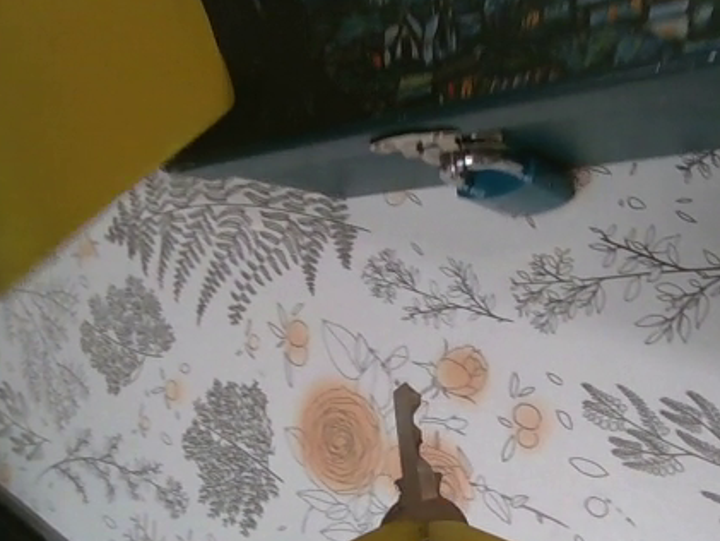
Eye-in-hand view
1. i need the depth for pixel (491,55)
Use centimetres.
~12.8 centimetres.
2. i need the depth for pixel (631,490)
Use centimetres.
~17.7 centimetres.
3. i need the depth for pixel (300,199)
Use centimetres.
~26.1 centimetres.
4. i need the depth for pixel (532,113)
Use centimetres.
~12.5 centimetres.
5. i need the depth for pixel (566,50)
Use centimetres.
~11.8 centimetres.
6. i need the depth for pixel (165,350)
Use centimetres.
~30.8 centimetres.
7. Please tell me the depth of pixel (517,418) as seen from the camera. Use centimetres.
~19.9 centimetres.
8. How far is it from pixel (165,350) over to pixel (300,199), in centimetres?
~10.2 centimetres.
